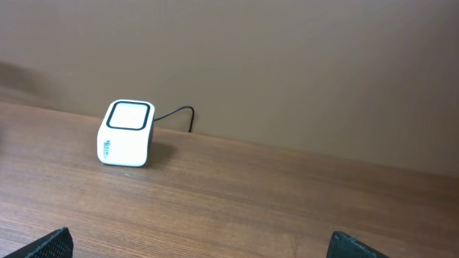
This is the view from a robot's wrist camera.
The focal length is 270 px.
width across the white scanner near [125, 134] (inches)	3.7
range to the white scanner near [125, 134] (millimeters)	464
